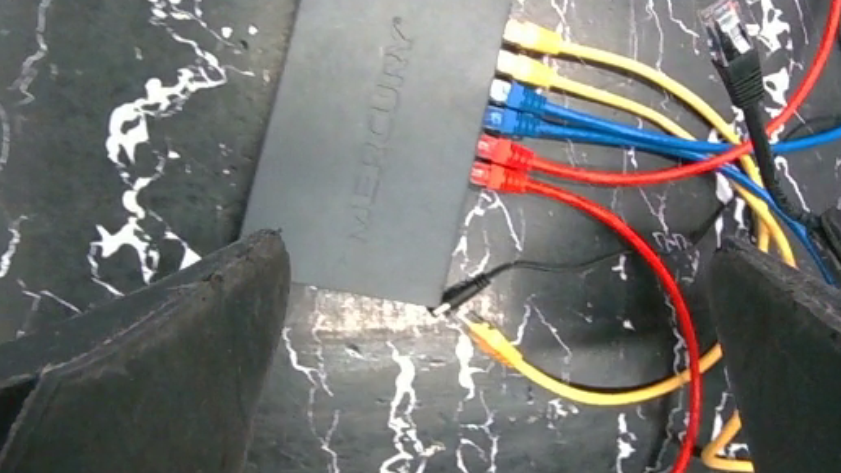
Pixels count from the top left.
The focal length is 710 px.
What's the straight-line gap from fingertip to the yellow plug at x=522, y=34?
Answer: Roughly 9.1 inches.
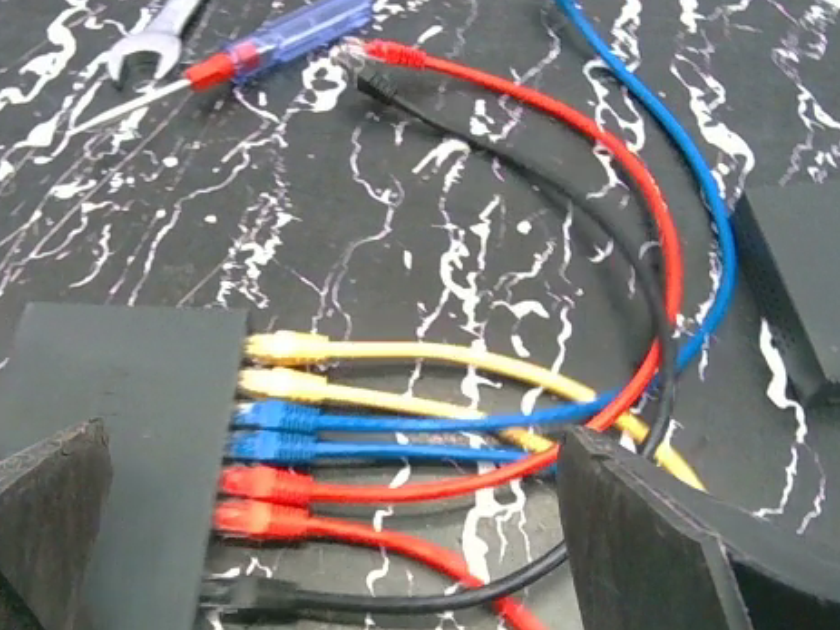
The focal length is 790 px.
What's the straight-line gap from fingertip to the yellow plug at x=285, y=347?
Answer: Roughly 7.5 inches.
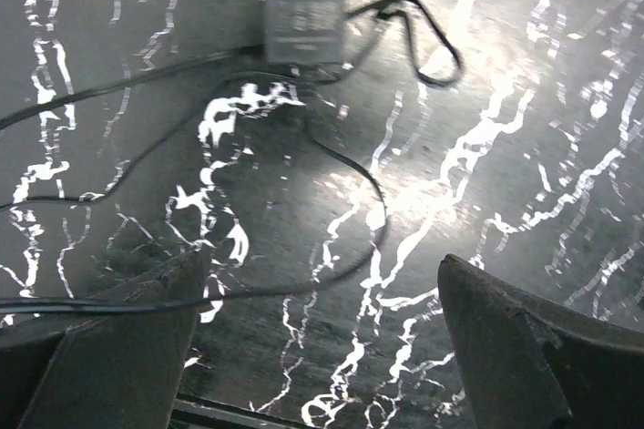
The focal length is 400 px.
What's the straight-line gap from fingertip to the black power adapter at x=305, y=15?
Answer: Roughly 3.8 inches.
